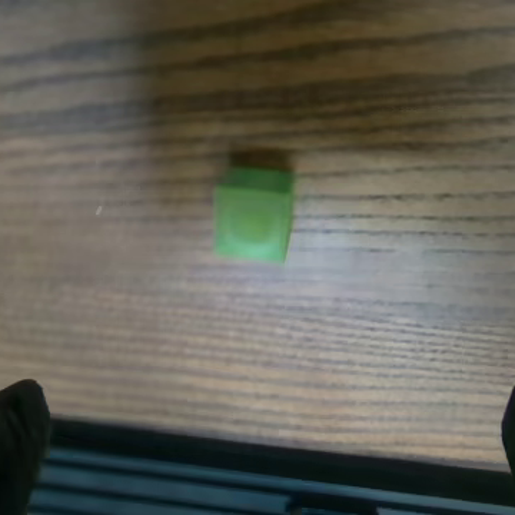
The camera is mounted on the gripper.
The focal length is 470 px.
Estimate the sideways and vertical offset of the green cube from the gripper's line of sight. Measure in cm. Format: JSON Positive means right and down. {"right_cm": -1, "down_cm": -2}
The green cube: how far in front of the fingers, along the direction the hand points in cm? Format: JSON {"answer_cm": 8}
